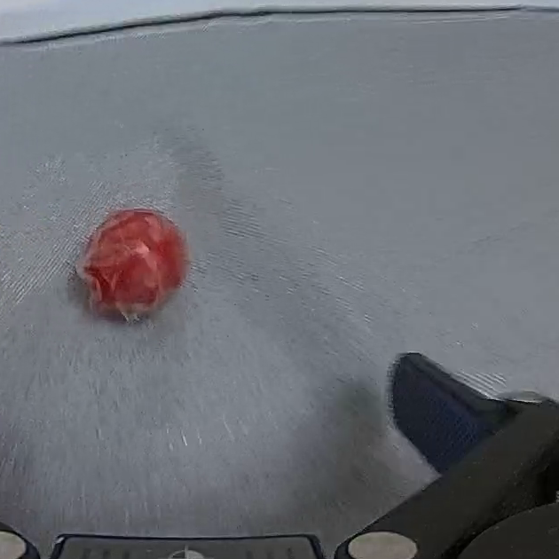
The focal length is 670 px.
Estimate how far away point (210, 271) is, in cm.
20.0
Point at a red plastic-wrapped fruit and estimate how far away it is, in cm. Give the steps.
Location: (132, 269)
Edges: (114, 314), (155, 211)
Apparent size = sqrt((155 - 114)^2 + (314 - 211)^2) = 111 px
True size: about 3.1 cm
Depth = focal length * true size / apparent size = 670 * 3.1 / 111 = 18.7 cm
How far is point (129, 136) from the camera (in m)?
0.25
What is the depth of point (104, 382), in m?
0.17
